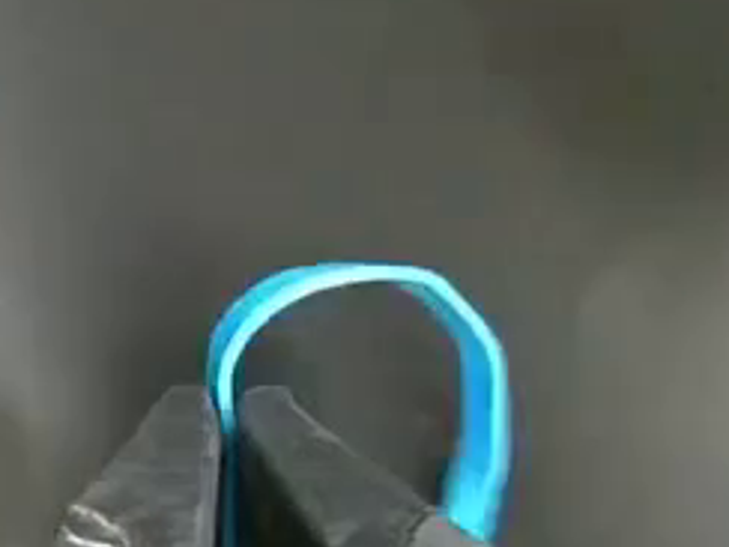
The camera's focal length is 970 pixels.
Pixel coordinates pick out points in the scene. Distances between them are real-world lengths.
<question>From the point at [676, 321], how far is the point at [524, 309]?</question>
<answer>roughly 0.023 meters</answer>
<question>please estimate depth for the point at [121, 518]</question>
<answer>roughly 0.070 meters</answer>
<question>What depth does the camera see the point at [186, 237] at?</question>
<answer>roughly 0.144 meters</answer>
